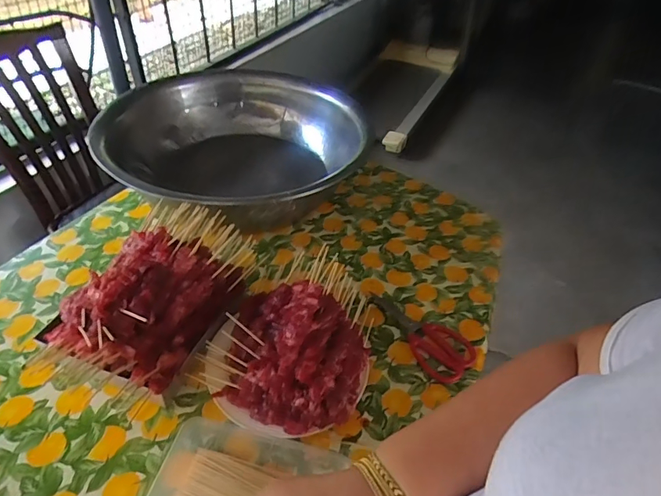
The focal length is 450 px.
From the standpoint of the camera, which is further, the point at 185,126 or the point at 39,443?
the point at 185,126

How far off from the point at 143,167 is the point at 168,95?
8.04 inches

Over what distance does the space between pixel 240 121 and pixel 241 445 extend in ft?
2.797

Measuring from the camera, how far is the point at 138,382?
62.4 cm

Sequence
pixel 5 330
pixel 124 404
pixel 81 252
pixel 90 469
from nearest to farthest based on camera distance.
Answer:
pixel 90 469 → pixel 124 404 → pixel 5 330 → pixel 81 252

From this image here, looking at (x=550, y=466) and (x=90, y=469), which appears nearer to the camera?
(x=550, y=466)

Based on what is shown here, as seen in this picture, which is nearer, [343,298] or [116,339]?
[116,339]

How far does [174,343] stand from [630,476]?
61.9cm

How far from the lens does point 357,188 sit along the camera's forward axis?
115.3cm

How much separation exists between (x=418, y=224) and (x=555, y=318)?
1.335 m

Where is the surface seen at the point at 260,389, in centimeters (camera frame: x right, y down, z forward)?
(-9.9, 20.1, 64.4)

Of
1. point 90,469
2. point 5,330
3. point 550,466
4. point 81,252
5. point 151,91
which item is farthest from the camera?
point 151,91

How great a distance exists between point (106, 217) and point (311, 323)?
582 mm

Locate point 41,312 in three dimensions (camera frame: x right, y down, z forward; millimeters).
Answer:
(-503, 112, 792)

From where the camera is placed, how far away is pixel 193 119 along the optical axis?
119.5cm

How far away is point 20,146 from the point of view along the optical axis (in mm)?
1310

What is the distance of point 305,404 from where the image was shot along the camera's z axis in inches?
24.82

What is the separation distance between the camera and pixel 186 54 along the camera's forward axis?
219.3cm

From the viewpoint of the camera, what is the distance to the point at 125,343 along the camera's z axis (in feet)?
2.123

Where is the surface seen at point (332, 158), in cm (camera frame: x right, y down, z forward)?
(0.4, -23.3, 118.2)

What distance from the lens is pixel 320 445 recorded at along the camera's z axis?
0.641 meters

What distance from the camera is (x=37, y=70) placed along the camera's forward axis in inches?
52.56

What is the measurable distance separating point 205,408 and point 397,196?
691 mm
